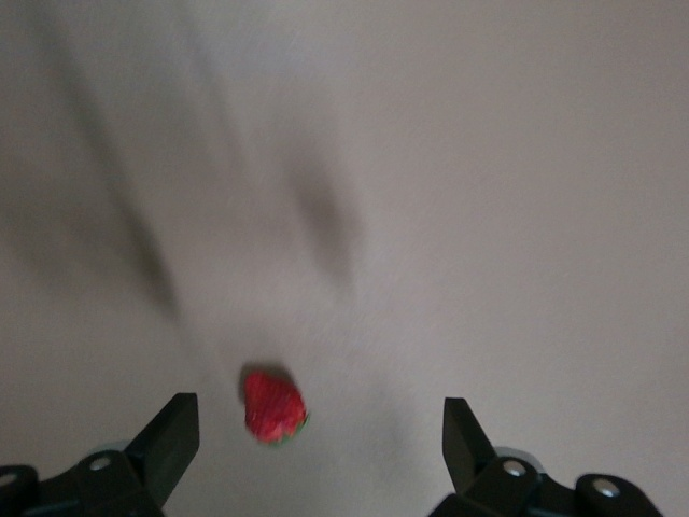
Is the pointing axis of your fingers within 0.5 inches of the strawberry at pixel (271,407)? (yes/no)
no
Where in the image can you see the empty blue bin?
No empty blue bin in view, so I can't say.
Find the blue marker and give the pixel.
This photo doesn't show any blue marker.
